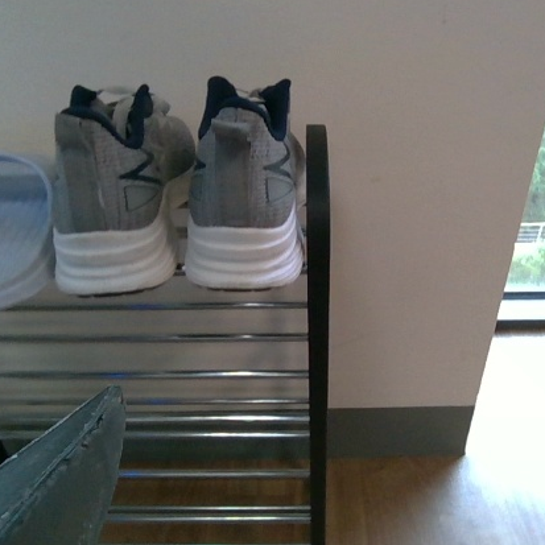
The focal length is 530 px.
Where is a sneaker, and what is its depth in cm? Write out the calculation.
Pixel: (123, 152)
Edges: (124, 98), (124, 292)
Apparent span = 292 - 98 = 194 px
Actual span ≈ 12.0 cm
Depth = focal length * actual span / apparent span = 530 * 12.0 / 194 = 32.8 cm
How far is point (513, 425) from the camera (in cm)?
91.9
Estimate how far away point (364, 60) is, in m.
0.448
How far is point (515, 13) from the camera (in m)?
0.438
